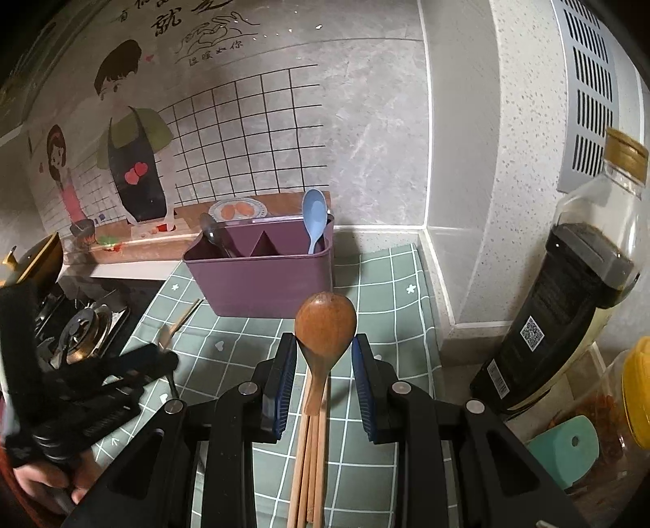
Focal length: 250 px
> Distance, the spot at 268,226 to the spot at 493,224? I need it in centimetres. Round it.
27 cm
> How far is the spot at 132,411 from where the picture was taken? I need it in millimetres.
103 mm
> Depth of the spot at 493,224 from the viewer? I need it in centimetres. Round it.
15 cm
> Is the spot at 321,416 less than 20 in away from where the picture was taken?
yes
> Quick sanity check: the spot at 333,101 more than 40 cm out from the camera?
no
